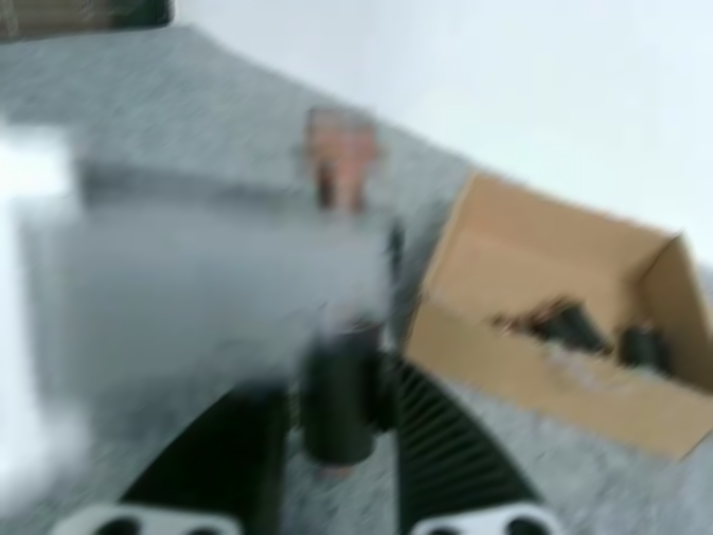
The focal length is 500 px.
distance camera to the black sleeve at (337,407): 11.8 cm
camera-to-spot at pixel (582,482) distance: 23.3 cm
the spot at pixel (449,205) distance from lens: 42.3 cm
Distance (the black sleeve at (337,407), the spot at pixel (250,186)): 30.8 cm
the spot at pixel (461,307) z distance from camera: 31.7 cm
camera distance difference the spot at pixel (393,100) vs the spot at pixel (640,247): 16.5 cm
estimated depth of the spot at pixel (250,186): 39.7 cm
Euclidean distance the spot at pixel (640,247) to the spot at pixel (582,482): 18.6 cm
